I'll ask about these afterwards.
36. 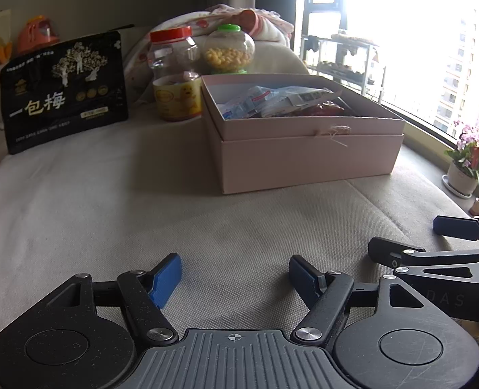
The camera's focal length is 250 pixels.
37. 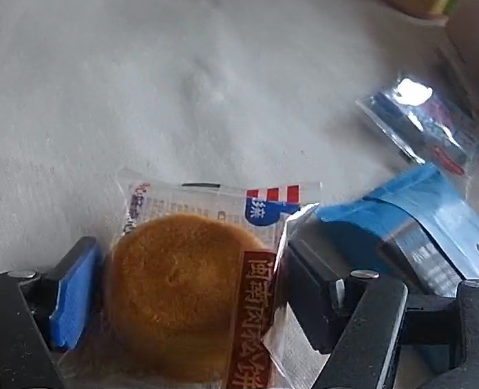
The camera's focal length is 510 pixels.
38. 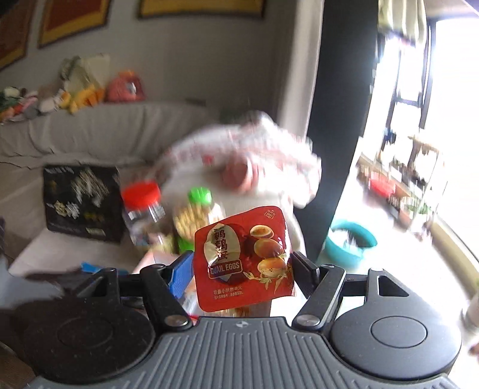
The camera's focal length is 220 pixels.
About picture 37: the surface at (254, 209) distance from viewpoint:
15.0 centimeters.
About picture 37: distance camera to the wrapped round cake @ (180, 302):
12.7 centimeters.
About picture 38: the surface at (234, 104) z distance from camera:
103.4 centimeters.
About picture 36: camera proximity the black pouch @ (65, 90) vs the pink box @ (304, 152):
The pink box.
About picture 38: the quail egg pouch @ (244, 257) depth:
12.6 centimeters.
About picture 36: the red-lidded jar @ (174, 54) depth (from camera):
32.6 centimeters.
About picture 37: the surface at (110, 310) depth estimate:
12.8 centimeters.
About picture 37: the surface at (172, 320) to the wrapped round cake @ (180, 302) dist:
0.5 centimeters.
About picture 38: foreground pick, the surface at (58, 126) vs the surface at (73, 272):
The surface at (73, 272).
